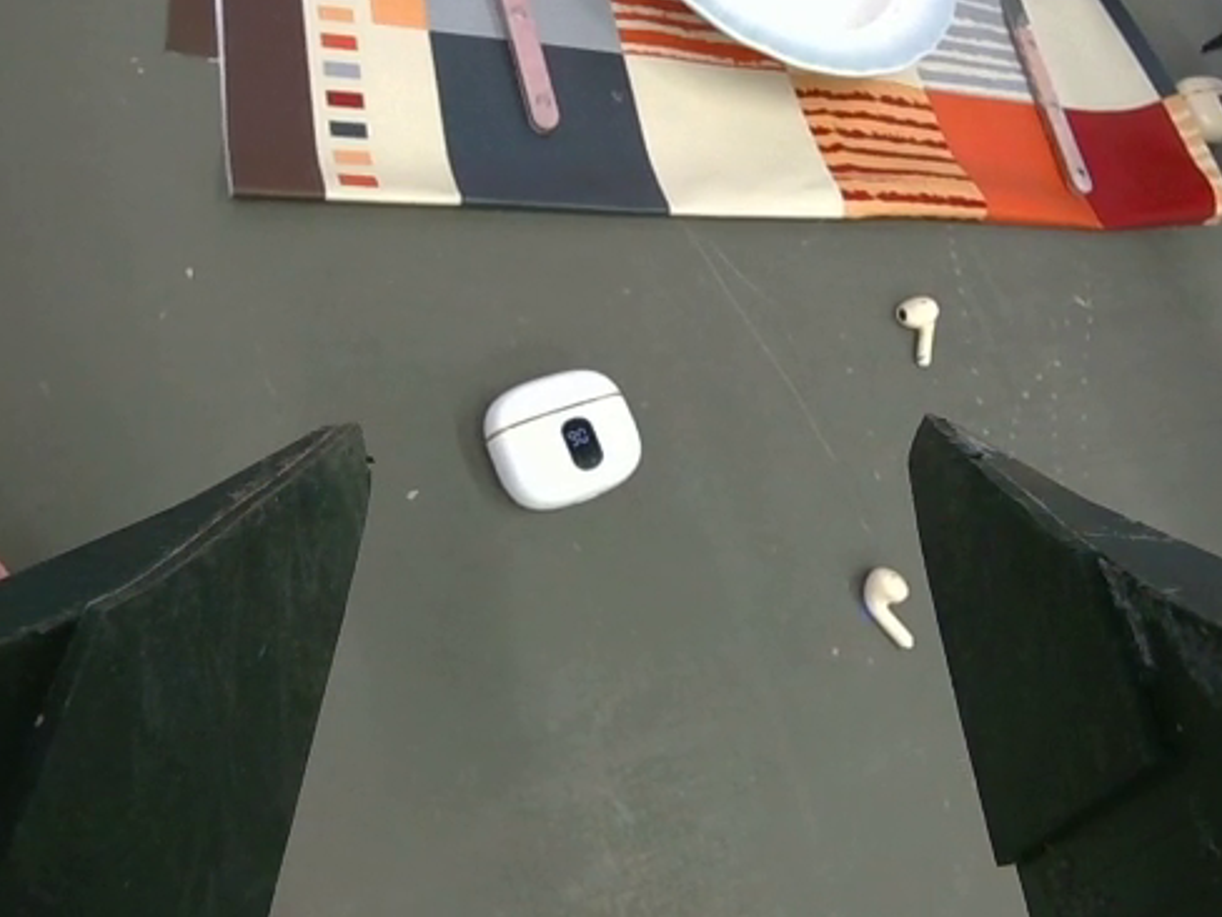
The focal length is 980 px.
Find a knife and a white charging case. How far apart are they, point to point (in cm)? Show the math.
Knife: pixel (1020, 26), depth: about 59.6 cm
White charging case: pixel (562, 432), depth: about 33.5 cm
Difference in the image plane: about 34.2 cm
Depth difference = 59.6 - 33.5 = 26.1 cm
Straight-line distance = sqrt(difference in the image plane^2 + depth difference^2) = sqrt(34.2^2 + 26.1^2) = 43.0 cm
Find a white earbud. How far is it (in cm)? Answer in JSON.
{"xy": [920, 314], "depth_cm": 44.8}
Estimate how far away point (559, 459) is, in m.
0.331
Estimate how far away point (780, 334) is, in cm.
42.2
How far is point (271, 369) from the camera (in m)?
0.327
